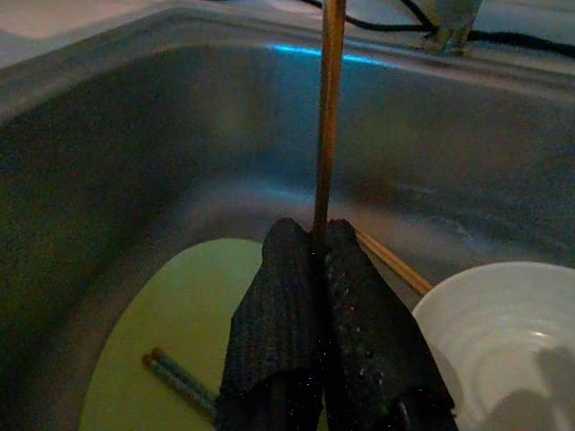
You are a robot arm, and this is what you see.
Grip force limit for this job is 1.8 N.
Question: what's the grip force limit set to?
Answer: The grip force limit is 1.8 N.

Question: How far back from the lens is the white bowl at (504, 341) in cm?
Answer: about 26.4 cm

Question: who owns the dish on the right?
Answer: Can't tell who owns it from a photo.

Question: Checking: how far is the spot at pixel (257, 333) from my camera right now in cm?
Answer: about 6.1 cm

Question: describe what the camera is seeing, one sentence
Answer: A black two-fingered gripper reaches into a metal sink holding a round green item, a white bowl and some thin sticks, with a long brown stick-like shape rising between the fingertips.

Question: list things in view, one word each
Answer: Sink, gripper, bowl, sticks, cable

